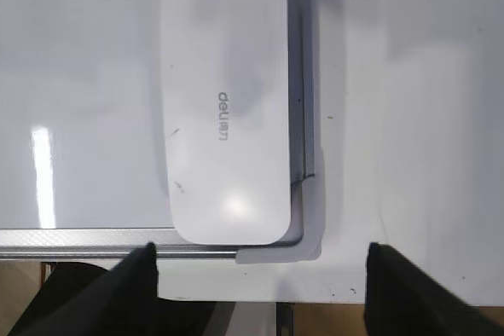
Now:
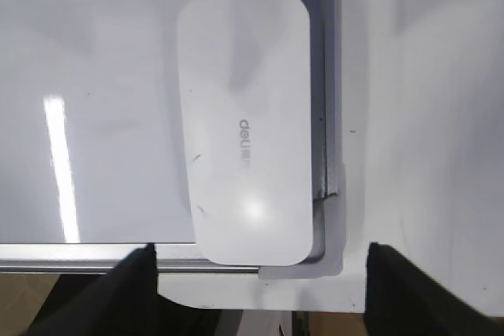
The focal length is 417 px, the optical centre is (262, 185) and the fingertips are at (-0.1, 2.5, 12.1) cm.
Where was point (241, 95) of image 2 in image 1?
[221, 71]
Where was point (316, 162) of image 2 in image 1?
[294, 143]
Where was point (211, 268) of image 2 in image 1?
[188, 252]
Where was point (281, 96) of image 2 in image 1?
[260, 69]
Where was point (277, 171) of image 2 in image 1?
[255, 144]
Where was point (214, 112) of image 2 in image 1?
[193, 85]
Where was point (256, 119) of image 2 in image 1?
[235, 92]
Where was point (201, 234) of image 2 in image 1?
[178, 212]
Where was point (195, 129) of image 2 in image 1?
[174, 102]
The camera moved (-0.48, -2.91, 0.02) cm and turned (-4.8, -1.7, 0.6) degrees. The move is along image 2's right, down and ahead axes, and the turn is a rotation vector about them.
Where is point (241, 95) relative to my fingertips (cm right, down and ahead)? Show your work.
Match in image 1: (221, 71)
Lens distortion: small
Corrected for the turn = (221, 71) rotated by (4.8, 1.7, -0.6) degrees = (231, 33)
Disparity in y = 33 - 95 = -62 px
Pixels from centre = 33 - 185 = -152 px
Depth = (focal length * move down - pixels from centre * move ahead) / disparity = (417 * (-2.91) - (-152) * 0.02) / (-62) = (-1213.47 - (-3.04)) / (-62) = -1210.43 / (-62) = 19.5 cm
Right of the camera = (x - centre x) * depth / focal length = (241 - 262) * 19.5 / 417 = -1.0 cm
Down from the camera = (y - centre y) * depth / focal length = (95 - 185) * 19.5 / 417 = -4.2 cm
From the fingertips = (right, down, depth) - fingertips = (-1.0, -4.2, 19.5) - (-0.1, 2.5, 12.1) = (-0.9, -6.7, 7.4) cm
Would the fingertips close on that exact spot? no
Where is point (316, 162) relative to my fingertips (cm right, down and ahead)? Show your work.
Match in image 1: (294, 143)
Lens distortion: small
Corrected for the turn = (294, 143) rotated by (4.8, 1.7, -0.6) degrees = (306, 107)
Disparity in y = 107 - 162 = -55 px
Pixels from centre = 107 - 185 = -78 px
Depth = (focal length * move down - pixels from centre * move ahead) / disparity = (417 * (-2.91) - (-78) * 0.02) / (-55) = (-1213.47 - (-1.56)) / (-55) = -1211.91 / (-55) = 22.0 cm
Right of the camera = (x - centre x) * depth / focal length = (316 - 262) * 22.0 / 417 = 2.8 cm
Down from the camera = (y - centre y) * depth / focal length = (162 - 185) * 22.0 / 417 = -1.2 cm
From the fingertips = (right, down, depth) - fingertips = (2.8, -1.2, 22.0) - (-0.1, 2.5, 12.1) = (2.9, -3.7, 9.9) cm
Would the fingertips close on that exact spot? no
